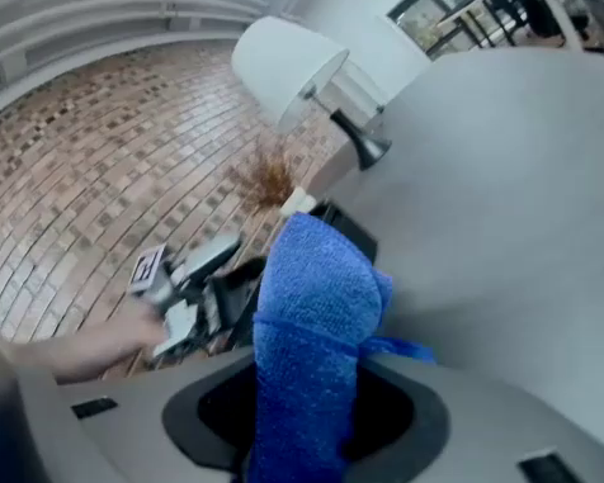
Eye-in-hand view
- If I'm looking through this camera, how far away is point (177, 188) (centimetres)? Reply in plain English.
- The depth is 65.8 centimetres.
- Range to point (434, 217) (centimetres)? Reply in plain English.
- Looks like 17.0 centimetres.
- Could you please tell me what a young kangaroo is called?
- A joey
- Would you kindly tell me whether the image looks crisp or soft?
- Rather soft and blurry
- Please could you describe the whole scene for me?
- A wide-angle camera looks past a gripper holding a blue cloth, beside a pale grey surface with a lamp that has a white shade. A hand holds another grey and black device on the left, above a floor of brownish brick-like tiles. A window or glass opening can be seen near the top right.
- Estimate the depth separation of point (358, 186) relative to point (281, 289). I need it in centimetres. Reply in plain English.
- 30.4 centimetres.
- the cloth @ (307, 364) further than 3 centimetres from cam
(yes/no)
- yes
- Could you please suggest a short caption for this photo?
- Gripper camera view over a tabletop
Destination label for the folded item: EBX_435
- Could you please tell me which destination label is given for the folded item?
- The destination label given is EBX_435.
